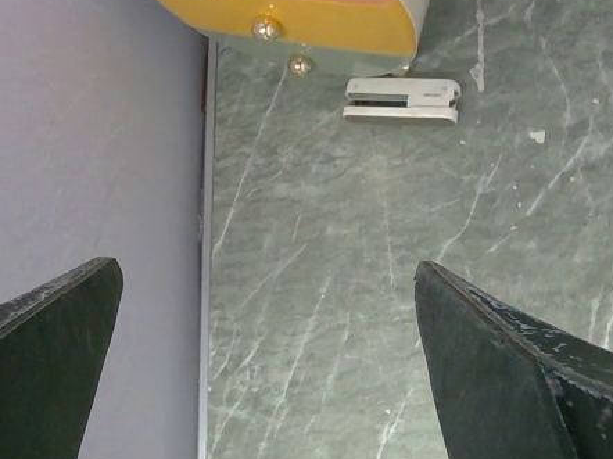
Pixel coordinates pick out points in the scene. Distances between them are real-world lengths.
### How far would I have to move to get from the point at (232,217) to the point at (187,447) in a straight line? Round it. Don't use digits.
twenty-five centimetres

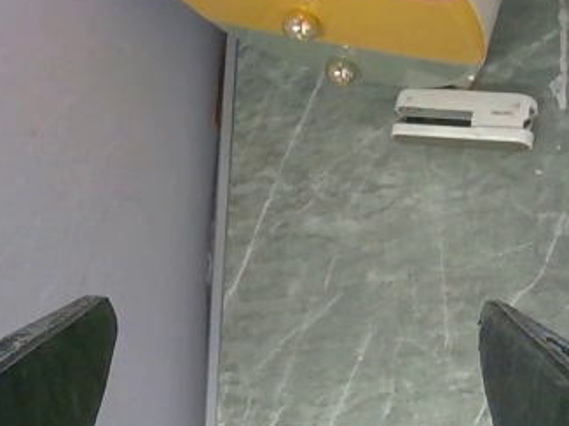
### How far would I have to move to get from the point at (105,243) to the point at (222,243) in a straight line? Round it. Don't use digits.
twelve centimetres

